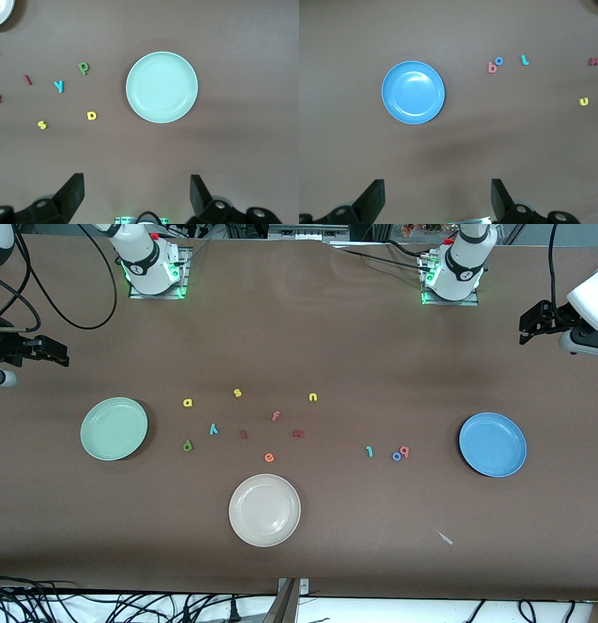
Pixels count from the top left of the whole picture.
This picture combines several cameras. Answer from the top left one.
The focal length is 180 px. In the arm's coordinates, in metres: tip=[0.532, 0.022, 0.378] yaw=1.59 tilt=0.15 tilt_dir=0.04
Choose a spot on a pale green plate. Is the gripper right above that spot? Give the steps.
Pale green plate: pixel (162, 87)
Where the gripper would land: (145, 100)
Gap right in the image ≈ 0.050 m
Gap up in the image ≈ 0.035 m
Image right, in the arm's axes = (cos(yaw), sin(yaw)) = (cos(1.59), sin(1.59)) = (-0.019, 1.000)
Image up, in the arm's axes = (-sin(yaw), cos(yaw)) = (-1.000, -0.019)
Move = gap right × image right + gap up × image up = 0.050 × (-0.019, 1.000) + 0.035 × (-1.000, -0.019) = (-0.036, 0.049) m
Goal = tip + move = (0.532, 0.022) + (-0.036, 0.049) = (0.496, 0.071) m
Distance to move = √((-0.036)² + 0.049²) = 0.061 m
Lined up (within 0.02 m)? 0.061 ≥ 0.02, so no
